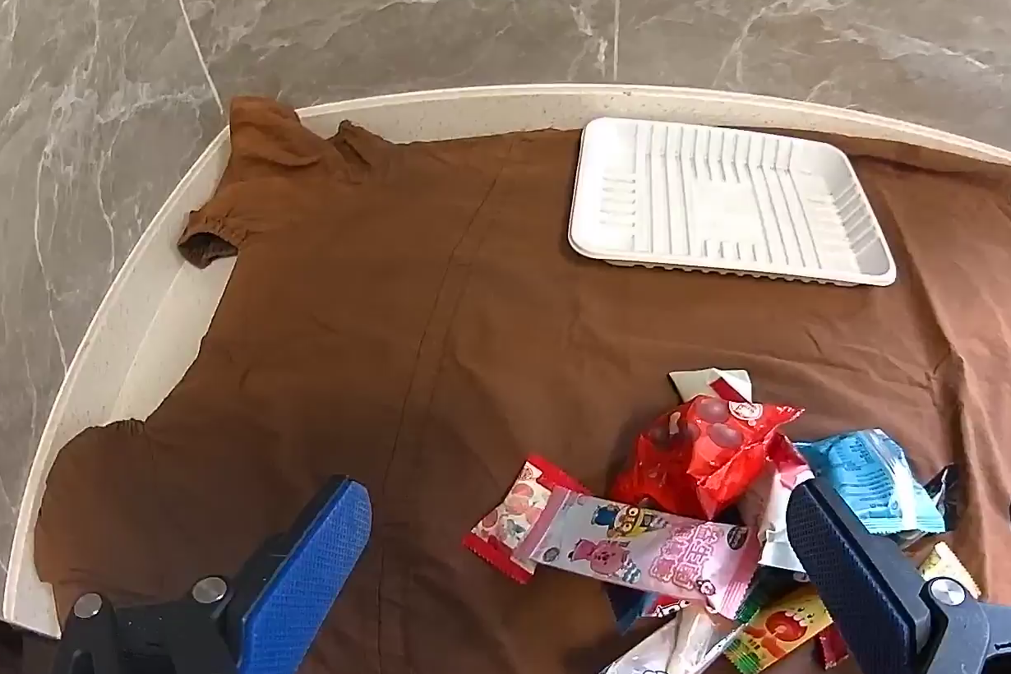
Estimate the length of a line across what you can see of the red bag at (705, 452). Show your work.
Real span ≈ 8.8 cm
Opposite edges: (639, 503), (770, 403)
Span in pixels = √((770 − 639)² + (503 − 403)²) = 165 px
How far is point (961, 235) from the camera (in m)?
0.440
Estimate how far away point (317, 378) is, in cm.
33.9
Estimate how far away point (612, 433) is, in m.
0.321
